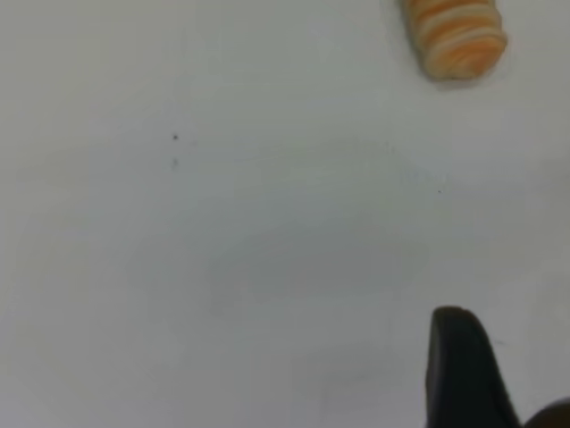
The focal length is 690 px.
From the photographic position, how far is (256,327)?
1.471ft

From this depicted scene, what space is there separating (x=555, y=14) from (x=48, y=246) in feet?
1.374

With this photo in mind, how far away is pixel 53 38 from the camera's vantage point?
0.560 metres

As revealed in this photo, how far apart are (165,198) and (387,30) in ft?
0.719

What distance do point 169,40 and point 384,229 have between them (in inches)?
9.12

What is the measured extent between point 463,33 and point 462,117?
0.197ft

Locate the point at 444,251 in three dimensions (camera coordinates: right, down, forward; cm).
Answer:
(10.7, 2.5, 46.2)

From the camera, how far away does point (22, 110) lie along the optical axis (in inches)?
20.93

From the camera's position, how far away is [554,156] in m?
0.488

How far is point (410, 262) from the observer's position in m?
0.461

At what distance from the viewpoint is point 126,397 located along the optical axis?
0.435 m

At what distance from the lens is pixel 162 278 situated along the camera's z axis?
467mm

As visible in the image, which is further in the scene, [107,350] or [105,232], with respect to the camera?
[105,232]

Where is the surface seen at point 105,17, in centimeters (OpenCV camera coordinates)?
(-14.4, -15.8, 56.5)

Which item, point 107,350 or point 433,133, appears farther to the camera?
point 433,133

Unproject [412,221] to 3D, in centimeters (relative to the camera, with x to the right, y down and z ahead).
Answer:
(8.8, 0.5, 47.3)

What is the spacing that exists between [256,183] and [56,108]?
0.165 m

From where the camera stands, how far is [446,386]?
3.83 inches

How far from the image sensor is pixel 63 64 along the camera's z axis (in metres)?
0.548

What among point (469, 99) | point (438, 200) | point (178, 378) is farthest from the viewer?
point (469, 99)

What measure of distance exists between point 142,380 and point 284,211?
0.143 metres

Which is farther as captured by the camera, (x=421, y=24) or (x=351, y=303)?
(x=421, y=24)

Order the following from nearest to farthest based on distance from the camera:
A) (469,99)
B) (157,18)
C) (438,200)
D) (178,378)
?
(178,378) → (438,200) → (469,99) → (157,18)
